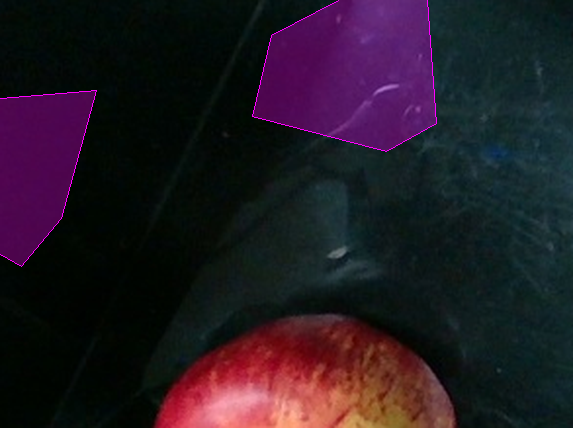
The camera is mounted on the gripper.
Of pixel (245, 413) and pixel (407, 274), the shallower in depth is pixel (245, 413).
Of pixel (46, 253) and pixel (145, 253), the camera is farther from pixel (145, 253).
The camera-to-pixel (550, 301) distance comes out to 202 millimetres.
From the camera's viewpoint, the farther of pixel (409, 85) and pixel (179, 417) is pixel (409, 85).
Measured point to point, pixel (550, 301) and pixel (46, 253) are 132 millimetres apart.
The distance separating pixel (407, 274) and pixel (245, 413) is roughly 74 millimetres.
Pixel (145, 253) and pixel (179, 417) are 80 millimetres apart.
